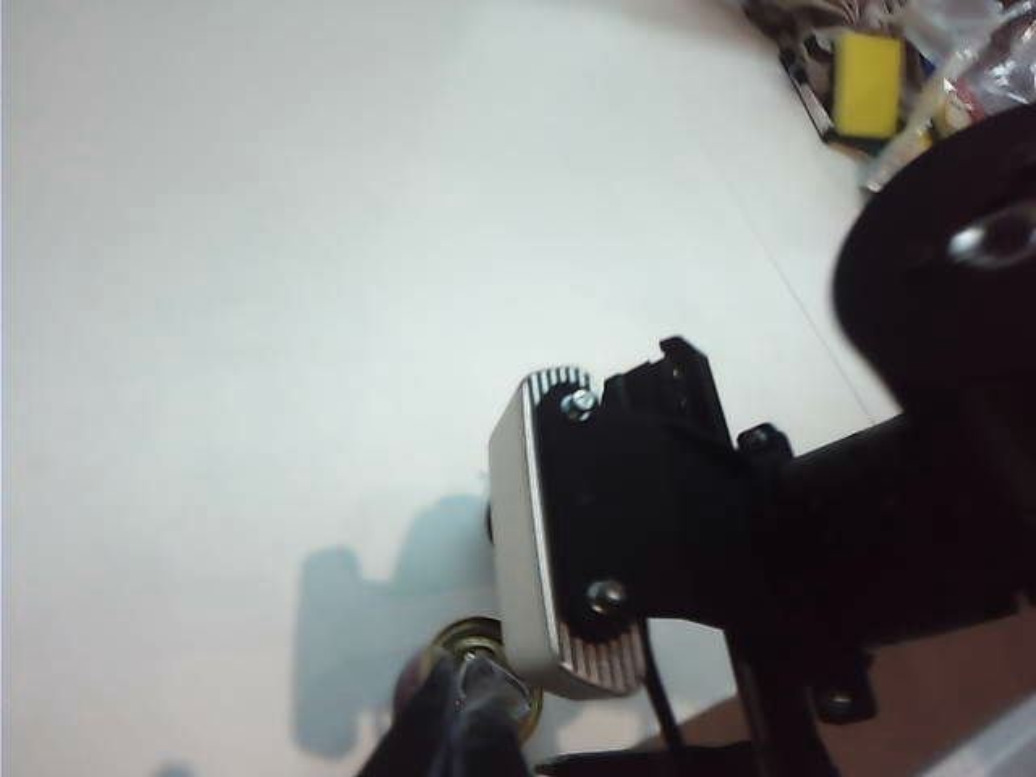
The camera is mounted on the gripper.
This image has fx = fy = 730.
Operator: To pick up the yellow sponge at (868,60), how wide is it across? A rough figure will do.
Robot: Just about 8 cm.
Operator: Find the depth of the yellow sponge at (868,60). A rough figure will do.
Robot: Approximately 80 cm.
